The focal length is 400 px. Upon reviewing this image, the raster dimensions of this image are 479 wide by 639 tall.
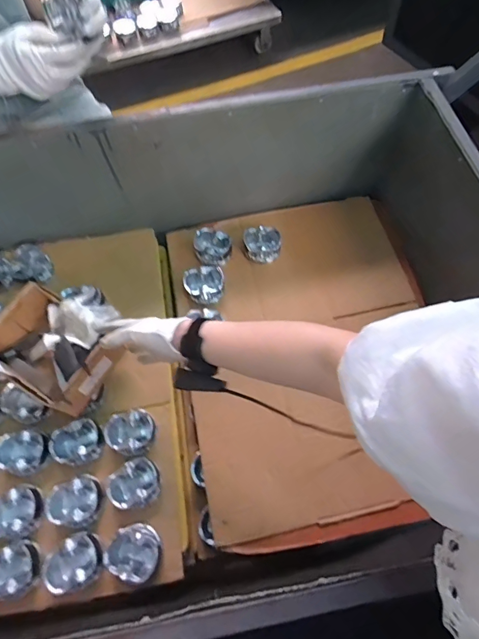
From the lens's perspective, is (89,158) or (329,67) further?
(329,67)

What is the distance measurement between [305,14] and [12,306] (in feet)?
5.481

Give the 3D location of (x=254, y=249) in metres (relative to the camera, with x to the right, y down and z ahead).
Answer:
(0.033, -0.154, 0.865)

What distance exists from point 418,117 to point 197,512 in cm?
80.6

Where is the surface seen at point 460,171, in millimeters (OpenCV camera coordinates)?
(359, -240, 635)

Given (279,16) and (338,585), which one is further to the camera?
(279,16)

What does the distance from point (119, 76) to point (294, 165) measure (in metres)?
1.258

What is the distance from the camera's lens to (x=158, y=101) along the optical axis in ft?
5.960

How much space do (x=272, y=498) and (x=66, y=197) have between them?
71.7 cm

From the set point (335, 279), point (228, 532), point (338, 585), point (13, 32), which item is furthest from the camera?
point (335, 279)

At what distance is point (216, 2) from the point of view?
1645 millimetres

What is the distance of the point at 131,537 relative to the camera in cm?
65.3

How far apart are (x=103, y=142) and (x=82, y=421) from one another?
19.61 inches

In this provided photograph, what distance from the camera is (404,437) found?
27.5 cm

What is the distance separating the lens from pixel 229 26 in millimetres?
1642

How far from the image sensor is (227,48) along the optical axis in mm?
1713

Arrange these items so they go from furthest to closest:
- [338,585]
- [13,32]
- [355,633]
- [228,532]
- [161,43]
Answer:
[161,43] > [228,532] > [13,32] > [355,633] > [338,585]

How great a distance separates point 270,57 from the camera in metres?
1.754

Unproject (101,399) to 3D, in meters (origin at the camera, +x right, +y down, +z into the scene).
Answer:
(-0.265, 0.152, 0.789)

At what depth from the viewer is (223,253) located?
887 mm

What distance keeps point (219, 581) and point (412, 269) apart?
2.334 ft

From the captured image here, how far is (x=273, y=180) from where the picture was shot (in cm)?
88.9

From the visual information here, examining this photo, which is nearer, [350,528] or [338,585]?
[338,585]
